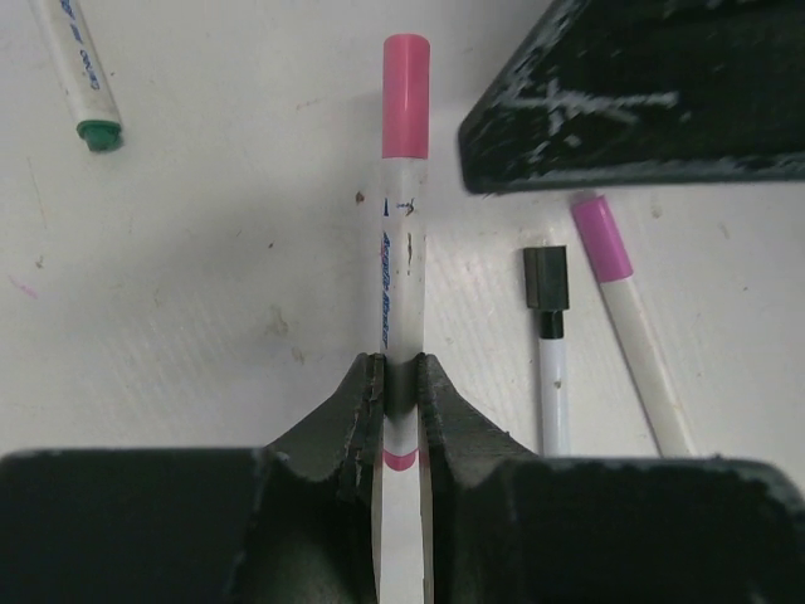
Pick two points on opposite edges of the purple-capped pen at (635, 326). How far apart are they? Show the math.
Physical size ≈ 1.2 cm
Opposite edges: (615, 334), (648, 322)
Apparent size = √((648 − 615)² + (334 − 322)²) = 35 px
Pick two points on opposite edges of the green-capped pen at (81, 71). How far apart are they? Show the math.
Physical size ≈ 1.3 cm
Opposite edges: (60, 79), (99, 65)
Apparent size = √((99 − 60)² + (79 − 65)²) = 41 px
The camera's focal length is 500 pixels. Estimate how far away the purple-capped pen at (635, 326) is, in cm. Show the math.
Distance from the camera = focal length × physical size ÷ apparent size = 500 × 1.2 ÷ 35 = 17.1 cm
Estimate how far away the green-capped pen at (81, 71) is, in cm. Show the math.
Distance from the camera = focal length × physical size ÷ apparent size = 500 × 1.3 ÷ 41 = 15.9 cm
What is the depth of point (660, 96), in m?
0.07
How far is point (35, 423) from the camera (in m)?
0.17
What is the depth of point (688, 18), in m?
0.07
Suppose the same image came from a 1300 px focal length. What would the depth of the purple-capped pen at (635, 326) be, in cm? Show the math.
Distance from the camera = focal length × physical size ÷ apparent size = 1300 × 1.2 ÷ 35 = 44.6 cm
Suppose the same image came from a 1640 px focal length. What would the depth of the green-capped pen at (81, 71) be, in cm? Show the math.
Distance from the camera = focal length × physical size ÷ apparent size = 1640 × 1.3 ÷ 41 = 52.0 cm
